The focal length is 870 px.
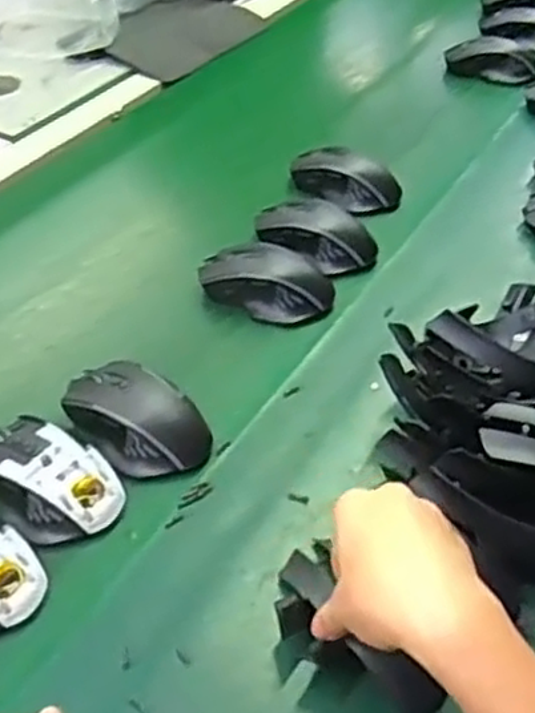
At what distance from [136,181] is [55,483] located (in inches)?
17.43

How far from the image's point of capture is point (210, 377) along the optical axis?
27.08 inches

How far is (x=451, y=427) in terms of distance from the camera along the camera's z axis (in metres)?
0.56

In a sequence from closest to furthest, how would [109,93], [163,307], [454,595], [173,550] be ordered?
[454,595] → [173,550] → [163,307] → [109,93]

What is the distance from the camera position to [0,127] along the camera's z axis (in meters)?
0.97

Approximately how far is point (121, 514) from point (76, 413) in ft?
0.31

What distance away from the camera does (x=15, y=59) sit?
1.08 m

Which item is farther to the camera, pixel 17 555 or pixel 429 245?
pixel 429 245

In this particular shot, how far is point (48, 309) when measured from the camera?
0.72 m

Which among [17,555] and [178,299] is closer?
[17,555]

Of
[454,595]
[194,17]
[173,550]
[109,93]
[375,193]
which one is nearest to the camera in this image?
[454,595]

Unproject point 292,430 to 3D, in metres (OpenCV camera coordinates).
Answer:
(0.018, 0.053, 0.639)

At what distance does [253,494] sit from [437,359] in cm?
16.7

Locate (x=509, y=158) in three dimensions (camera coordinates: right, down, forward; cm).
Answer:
(26.0, -21.3, 92.4)

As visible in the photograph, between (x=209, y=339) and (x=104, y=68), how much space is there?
530 millimetres

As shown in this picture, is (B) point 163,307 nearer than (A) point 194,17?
Yes

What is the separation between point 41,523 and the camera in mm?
574

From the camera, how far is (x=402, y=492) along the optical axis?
0.46 meters

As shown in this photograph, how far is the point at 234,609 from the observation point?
529mm

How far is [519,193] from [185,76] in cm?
45.8

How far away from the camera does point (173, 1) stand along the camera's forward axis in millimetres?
1221

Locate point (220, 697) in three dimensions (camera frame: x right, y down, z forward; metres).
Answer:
(-0.026, 0.187, 0.490)

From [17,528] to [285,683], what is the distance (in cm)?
20.4
